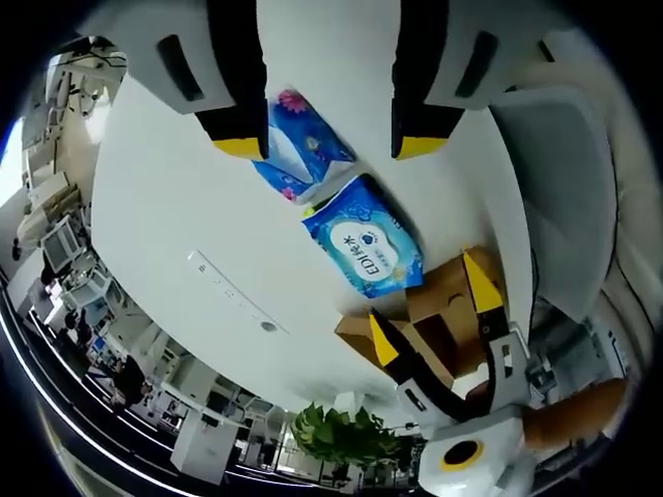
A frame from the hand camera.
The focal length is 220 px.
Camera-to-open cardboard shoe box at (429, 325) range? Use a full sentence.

The open cardboard shoe box at (429, 325) sits about 36.4 centimetres away.

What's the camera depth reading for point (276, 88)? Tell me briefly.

22.5 centimetres from the camera.

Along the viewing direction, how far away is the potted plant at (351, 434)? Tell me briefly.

I'd estimate 50.1 centimetres.

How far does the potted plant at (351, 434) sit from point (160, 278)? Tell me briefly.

Roughly 74.1 centimetres.

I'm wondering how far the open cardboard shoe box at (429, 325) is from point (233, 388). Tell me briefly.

approx 419.6 centimetres

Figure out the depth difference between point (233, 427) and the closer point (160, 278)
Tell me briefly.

My estimate is 302.3 centimetres.

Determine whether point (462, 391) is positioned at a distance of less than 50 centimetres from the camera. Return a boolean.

false

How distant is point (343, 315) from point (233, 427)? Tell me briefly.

Somewhere around 552.3 centimetres.

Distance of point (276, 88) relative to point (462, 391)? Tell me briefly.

About 111.6 centimetres.

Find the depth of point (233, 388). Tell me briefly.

Somewhere near 318.2 centimetres.

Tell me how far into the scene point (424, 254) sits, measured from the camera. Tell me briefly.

Depth: 33.5 centimetres.

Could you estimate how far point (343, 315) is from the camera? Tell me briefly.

43.8 centimetres from the camera.

